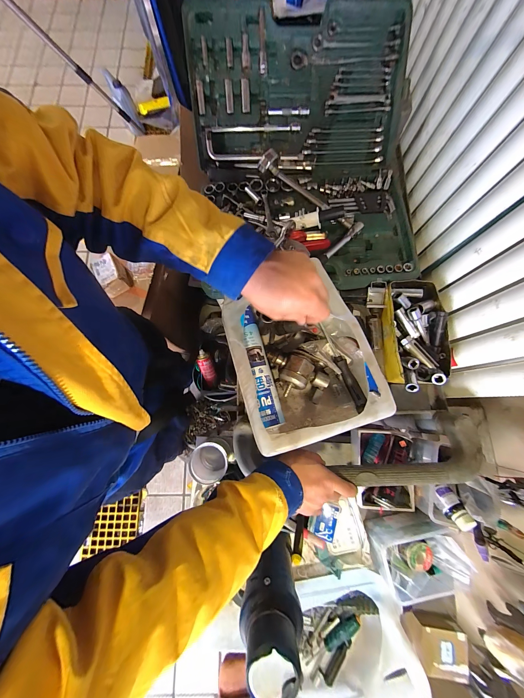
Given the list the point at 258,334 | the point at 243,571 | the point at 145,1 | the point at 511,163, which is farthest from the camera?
the point at 145,1

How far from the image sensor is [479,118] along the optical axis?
0.536 m

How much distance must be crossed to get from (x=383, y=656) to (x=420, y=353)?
58.0 cm

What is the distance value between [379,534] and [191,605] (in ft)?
1.487

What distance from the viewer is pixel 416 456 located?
559mm

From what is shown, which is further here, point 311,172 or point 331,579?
point 311,172

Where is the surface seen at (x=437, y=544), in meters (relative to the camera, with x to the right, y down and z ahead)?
(0.350, 0.391, 0.492)

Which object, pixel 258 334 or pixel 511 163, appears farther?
pixel 511 163

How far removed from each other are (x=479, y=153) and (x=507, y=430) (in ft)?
2.053

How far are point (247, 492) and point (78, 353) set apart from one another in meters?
0.282

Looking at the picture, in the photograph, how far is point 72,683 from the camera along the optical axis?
16.8cm

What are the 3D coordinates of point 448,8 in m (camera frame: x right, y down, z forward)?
(0.455, -0.832, 0.603)

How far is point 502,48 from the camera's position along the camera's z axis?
1.568 feet

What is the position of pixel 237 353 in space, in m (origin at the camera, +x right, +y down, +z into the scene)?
(-0.038, 0.007, 0.376)

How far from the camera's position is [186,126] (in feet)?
3.654

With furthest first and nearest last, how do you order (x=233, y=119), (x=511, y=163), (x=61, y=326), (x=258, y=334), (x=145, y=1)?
(x=145, y=1), (x=233, y=119), (x=511, y=163), (x=258, y=334), (x=61, y=326)

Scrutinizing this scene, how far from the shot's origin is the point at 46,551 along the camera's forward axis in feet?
0.572

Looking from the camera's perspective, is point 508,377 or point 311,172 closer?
point 508,377

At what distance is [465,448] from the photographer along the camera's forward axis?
18.61 inches

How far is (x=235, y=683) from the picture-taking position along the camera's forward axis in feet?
2.703

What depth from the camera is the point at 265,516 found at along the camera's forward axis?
0.340 metres

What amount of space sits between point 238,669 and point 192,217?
1.358 meters

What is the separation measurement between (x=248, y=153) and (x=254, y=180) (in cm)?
8.7
